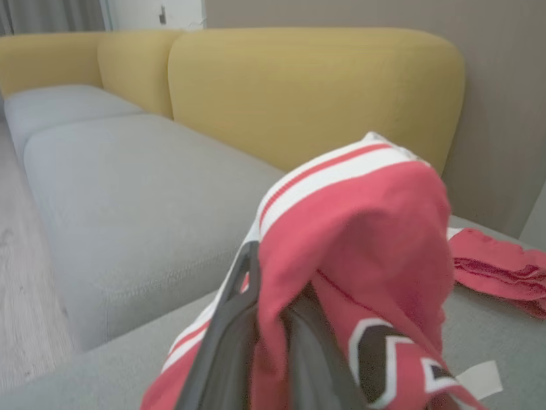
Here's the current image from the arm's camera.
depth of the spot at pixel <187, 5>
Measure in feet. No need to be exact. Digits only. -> 6
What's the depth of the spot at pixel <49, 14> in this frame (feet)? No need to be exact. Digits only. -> 9
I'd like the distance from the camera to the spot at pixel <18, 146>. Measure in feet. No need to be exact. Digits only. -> 4
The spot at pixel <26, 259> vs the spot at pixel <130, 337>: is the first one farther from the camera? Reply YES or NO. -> YES.
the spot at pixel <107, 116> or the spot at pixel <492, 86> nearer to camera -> spot at pixel <492, 86>
